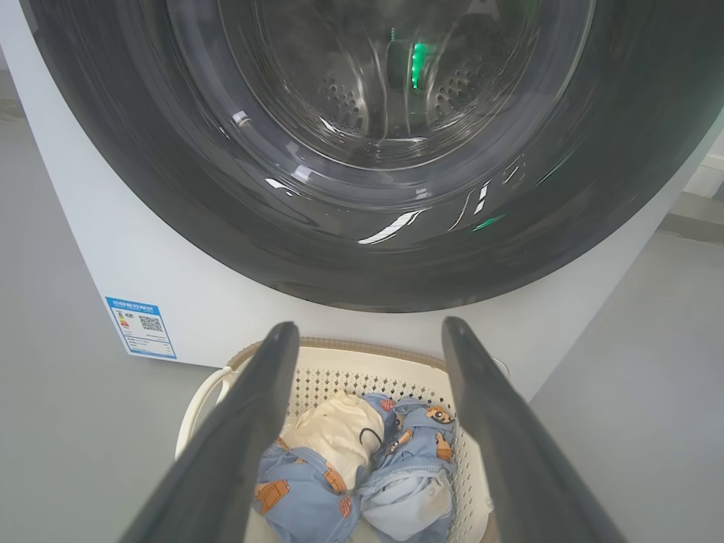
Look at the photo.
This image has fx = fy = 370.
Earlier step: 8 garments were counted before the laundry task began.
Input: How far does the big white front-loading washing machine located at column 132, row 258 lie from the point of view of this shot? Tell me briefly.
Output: 421 millimetres.
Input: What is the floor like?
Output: Plain, smooth and grey
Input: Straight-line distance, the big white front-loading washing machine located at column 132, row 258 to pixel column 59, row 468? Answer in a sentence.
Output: The distance is about 268 millimetres.
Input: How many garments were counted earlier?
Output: 8 garments were counted earlier.
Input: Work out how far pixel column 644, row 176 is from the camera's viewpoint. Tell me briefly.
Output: Somewhere near 258 millimetres.
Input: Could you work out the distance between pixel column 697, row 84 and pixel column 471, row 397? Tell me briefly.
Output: roughly 282 millimetres
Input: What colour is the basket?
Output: Cream or off-white
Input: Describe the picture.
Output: Two dark gripper fingers reach over a laundry basket of blue and cream clothes in front of a white front-loading washing machine with a round, dark-rimmed door.
